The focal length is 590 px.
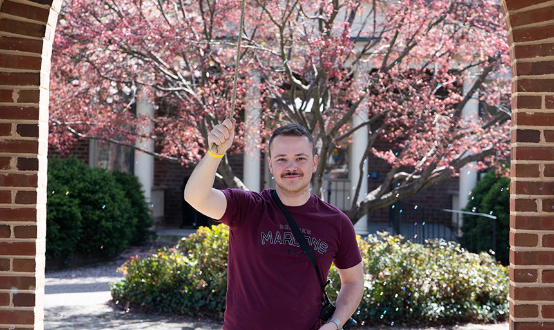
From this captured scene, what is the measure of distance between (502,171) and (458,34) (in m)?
1.90

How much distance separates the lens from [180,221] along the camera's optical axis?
47.1 feet

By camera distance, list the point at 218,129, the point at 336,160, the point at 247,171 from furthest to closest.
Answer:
1. the point at 336,160
2. the point at 247,171
3. the point at 218,129

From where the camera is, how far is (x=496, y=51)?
6.91 metres

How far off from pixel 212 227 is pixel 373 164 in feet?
26.7

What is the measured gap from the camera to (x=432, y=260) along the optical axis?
6566mm

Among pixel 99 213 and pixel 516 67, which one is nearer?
pixel 516 67

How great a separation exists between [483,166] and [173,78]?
4042mm

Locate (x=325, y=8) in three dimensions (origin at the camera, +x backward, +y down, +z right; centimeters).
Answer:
(-650, -173, 54)

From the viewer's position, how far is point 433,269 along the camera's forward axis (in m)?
6.37

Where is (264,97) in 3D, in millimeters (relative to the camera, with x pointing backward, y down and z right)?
(-7656, -888, -164)

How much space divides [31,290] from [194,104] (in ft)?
12.7

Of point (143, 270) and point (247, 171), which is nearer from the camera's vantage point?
point (143, 270)

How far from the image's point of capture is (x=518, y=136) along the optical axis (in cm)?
310

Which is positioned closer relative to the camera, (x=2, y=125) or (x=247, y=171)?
(x=2, y=125)

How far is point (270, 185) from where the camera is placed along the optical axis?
14.2 meters

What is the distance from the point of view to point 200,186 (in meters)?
2.29

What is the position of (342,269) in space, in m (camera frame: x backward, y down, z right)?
(-2.67, 0.48, 0.30)

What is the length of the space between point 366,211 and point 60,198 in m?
4.92

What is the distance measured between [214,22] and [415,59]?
2612 mm

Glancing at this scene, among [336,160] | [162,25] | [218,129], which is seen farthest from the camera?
[336,160]

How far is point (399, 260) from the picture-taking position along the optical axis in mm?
6312

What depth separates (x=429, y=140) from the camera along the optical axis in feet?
23.8
